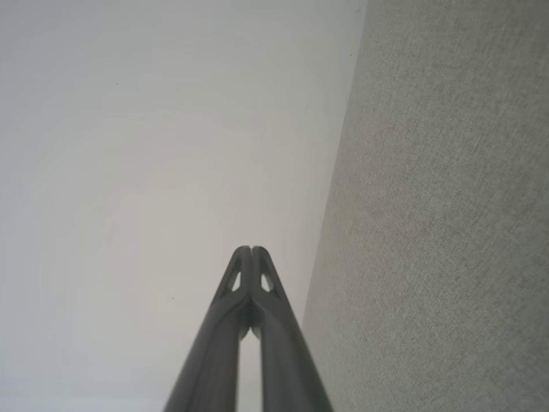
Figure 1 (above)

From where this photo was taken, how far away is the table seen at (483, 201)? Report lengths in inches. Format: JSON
{"value_in": 6.1}
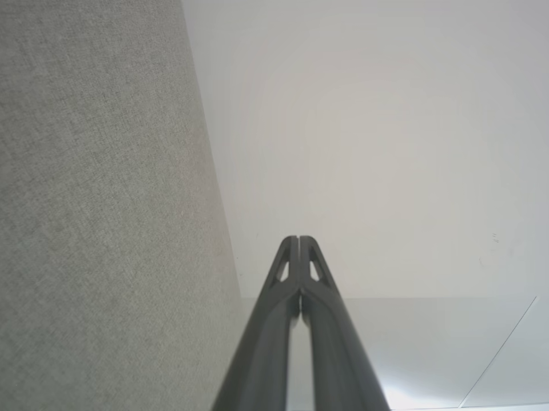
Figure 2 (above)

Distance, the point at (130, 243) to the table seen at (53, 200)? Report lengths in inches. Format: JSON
{"value_in": 2.7}
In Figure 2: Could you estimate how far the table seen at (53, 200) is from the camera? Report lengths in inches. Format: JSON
{"value_in": 6.3}
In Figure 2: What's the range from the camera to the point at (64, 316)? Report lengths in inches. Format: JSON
{"value_in": 6.6}
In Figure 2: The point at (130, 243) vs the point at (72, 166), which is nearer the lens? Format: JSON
{"value": "point at (72, 166)"}
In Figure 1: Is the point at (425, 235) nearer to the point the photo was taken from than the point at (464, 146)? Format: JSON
{"value": false}
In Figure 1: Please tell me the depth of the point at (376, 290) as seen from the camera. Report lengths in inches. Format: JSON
{"value_in": 10.4}
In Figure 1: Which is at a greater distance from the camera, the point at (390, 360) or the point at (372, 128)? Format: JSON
{"value": "point at (372, 128)"}
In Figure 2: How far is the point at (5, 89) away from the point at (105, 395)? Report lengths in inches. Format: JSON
{"value_in": 7.6}
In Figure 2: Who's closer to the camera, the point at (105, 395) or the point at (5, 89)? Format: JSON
{"value": "point at (5, 89)"}
